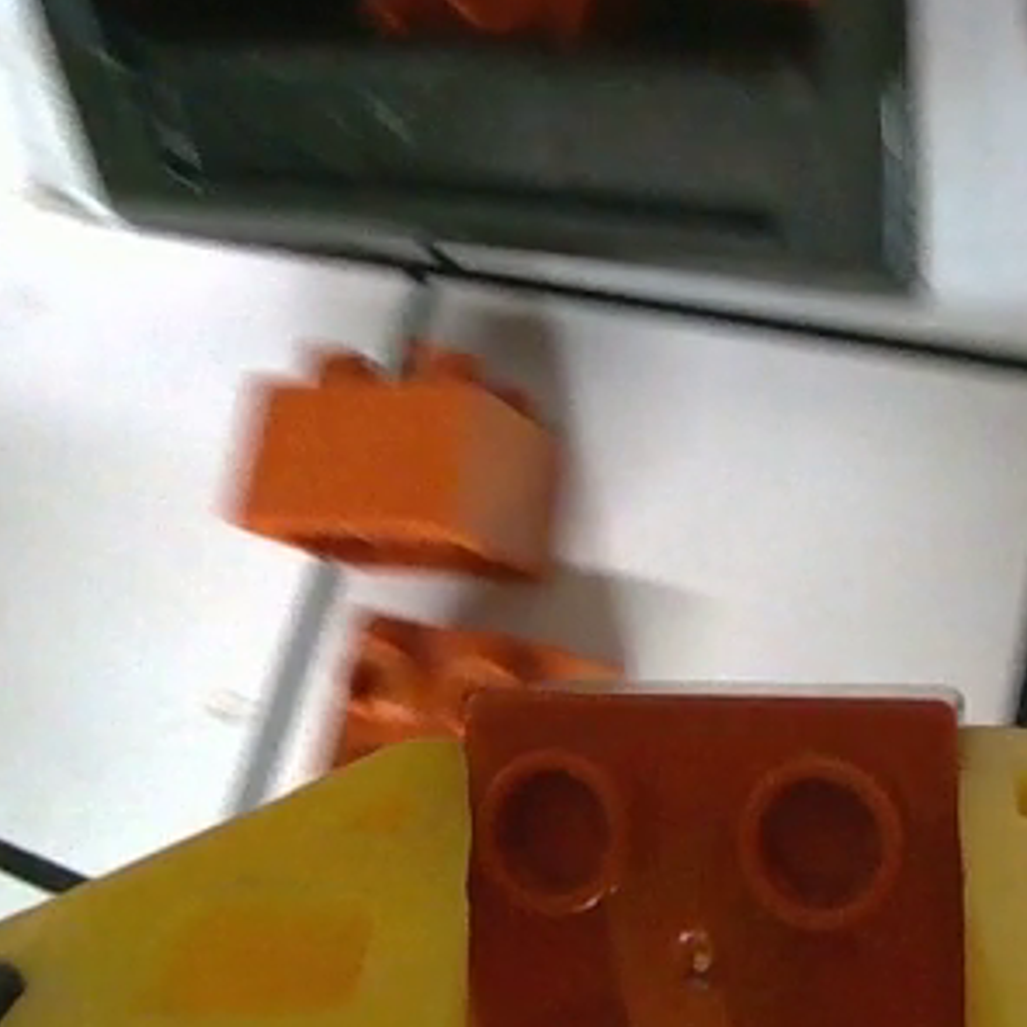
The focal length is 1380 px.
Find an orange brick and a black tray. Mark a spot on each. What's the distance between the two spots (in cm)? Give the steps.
Orange brick: at (719, 851), depth ≈ 7.2 cm
Black tray: at (438, 126), depth ≈ 17.1 cm
Offset in the image plane ≈ 6.1 cm
Depth offset = 17.1 - 7.2 = 9.9 cm
Straight-line distance = √(offset in the image plane² + depth offset²) = √(6.1² + 9.9²) = 11.6 cm
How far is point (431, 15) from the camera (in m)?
0.198
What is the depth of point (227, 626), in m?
0.202
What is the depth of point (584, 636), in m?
0.182
